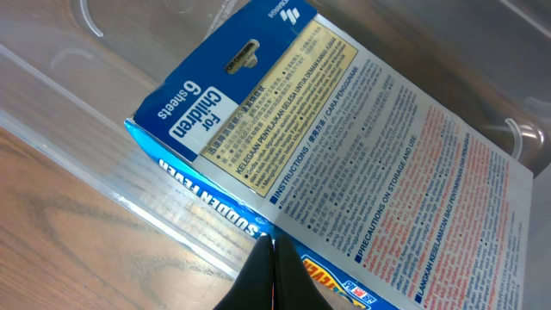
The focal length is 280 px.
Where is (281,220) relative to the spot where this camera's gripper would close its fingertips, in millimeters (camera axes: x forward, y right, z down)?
(7, 3, -11)

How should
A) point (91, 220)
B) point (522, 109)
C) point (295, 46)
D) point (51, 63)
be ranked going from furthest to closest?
point (91, 220), point (51, 63), point (522, 109), point (295, 46)

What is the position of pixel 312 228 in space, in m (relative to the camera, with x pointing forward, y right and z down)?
(0.104, 0.015, 0.028)

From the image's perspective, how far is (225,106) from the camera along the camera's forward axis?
0.352 feet

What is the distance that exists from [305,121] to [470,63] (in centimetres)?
11.6

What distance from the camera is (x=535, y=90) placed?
15.9cm

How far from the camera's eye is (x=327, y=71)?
12.5cm

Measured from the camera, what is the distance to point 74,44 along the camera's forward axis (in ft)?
0.598

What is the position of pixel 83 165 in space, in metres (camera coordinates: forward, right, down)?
(0.205, -0.141, 0.009)

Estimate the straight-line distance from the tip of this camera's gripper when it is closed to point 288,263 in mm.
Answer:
25

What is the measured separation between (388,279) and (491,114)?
0.125m

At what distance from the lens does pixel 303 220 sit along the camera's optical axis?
0.341 ft

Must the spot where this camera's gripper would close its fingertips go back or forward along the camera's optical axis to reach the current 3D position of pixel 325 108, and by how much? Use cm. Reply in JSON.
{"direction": "forward", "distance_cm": 2.5}

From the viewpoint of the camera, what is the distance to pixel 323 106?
0.393 ft

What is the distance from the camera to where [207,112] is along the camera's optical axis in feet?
0.343

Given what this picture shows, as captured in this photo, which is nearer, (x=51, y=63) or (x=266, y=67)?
(x=266, y=67)

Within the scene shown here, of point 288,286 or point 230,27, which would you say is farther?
point 230,27

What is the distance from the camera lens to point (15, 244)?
23.2 centimetres

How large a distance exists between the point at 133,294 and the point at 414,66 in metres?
0.271

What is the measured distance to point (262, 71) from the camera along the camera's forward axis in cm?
11.6

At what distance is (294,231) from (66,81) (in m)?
0.190

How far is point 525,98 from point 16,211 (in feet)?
1.204

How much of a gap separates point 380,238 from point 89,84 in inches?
7.92

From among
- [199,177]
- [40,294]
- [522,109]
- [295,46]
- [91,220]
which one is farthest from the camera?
[40,294]

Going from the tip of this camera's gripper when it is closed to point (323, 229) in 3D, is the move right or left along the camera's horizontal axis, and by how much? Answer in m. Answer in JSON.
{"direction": "right", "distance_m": 0.019}

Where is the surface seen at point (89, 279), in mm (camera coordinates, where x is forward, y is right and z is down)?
(233, -154, 106)
